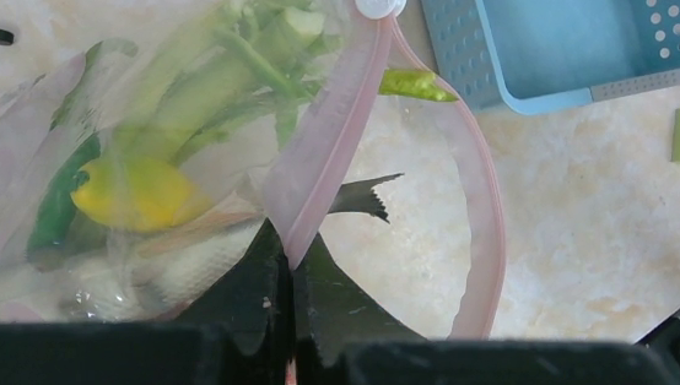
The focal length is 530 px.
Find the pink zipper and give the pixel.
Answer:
(338,134)

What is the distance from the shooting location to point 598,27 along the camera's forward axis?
1.527 feet

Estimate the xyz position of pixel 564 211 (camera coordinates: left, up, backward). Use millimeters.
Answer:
(-182, -15, -455)

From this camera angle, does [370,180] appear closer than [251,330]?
No

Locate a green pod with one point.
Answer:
(55, 207)

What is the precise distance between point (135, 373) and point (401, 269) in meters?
0.390

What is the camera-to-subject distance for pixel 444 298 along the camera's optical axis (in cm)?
42.4

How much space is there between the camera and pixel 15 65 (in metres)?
0.339

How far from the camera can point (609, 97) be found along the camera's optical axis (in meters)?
0.367

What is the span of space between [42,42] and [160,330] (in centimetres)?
38.4

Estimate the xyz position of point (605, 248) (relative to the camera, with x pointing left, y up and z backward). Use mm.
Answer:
(-219, -46, -464)

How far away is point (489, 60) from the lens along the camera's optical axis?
0.342 metres

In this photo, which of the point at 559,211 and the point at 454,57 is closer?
the point at 454,57

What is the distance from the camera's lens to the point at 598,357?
0.036 meters

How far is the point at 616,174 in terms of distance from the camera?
46.9 cm

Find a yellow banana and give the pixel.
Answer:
[135, 191]

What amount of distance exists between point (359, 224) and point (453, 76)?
13.1 cm

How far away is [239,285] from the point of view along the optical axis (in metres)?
0.096

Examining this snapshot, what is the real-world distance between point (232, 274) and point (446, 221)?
0.339 meters

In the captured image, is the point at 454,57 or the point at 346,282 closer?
the point at 346,282
